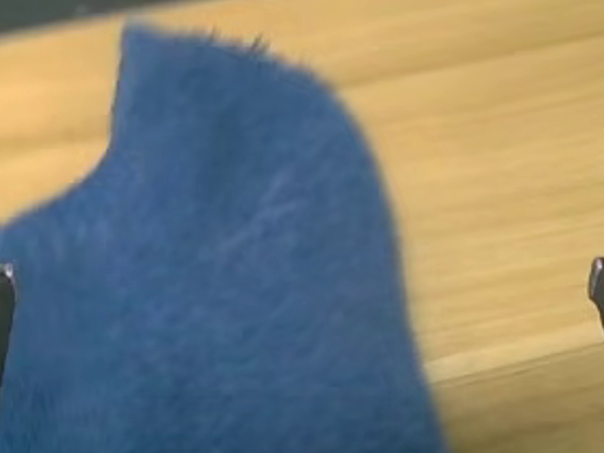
The estimated distance from the surface at 519,90 to the surface at 347,75 is 39 mm.
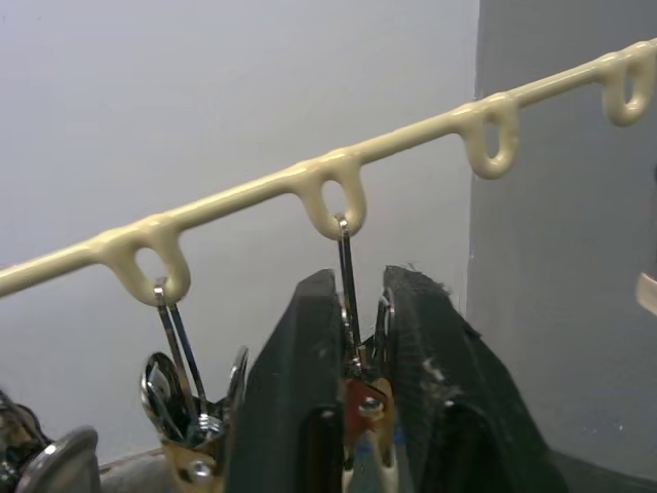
The estimated distance from the surface at 382,421 to the surface at 348,332 is 33 mm.
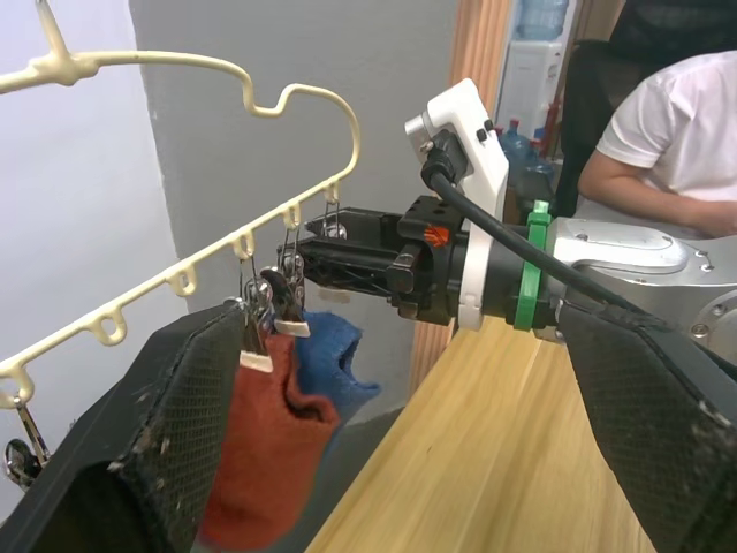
The estimated distance from the surface at 396,271 to the white shirt at 658,116 is 930 mm.
